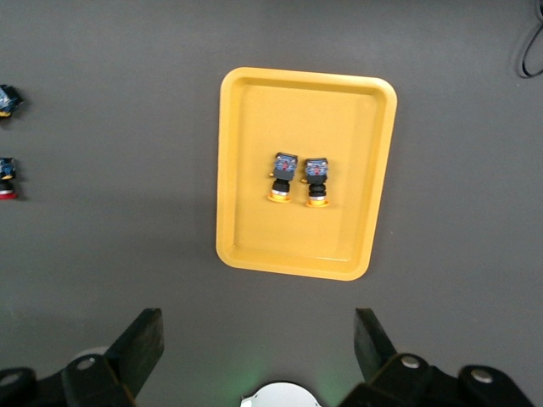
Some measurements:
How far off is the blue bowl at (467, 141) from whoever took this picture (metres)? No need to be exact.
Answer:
I can't tell, because I don't see any blue bowl.
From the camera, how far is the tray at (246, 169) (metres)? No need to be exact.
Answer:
about 0.56 m
